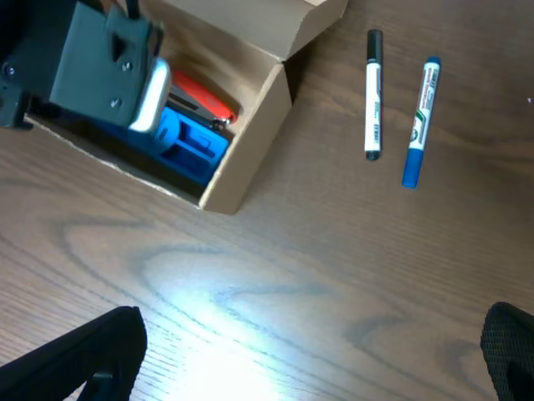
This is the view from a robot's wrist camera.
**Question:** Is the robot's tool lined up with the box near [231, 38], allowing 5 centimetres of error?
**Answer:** Nope

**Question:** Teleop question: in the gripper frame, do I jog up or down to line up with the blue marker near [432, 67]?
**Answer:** up

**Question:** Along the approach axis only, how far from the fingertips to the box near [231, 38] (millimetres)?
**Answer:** 251

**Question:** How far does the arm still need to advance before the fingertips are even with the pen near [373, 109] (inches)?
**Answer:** 11.8

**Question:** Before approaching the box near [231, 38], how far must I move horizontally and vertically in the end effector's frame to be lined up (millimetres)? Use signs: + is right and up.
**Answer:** [-65, 68]

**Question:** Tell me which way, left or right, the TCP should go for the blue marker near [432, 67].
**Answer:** right

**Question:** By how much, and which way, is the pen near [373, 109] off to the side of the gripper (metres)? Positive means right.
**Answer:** 0.063

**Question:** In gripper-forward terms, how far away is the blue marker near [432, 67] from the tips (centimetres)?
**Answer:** 32.3

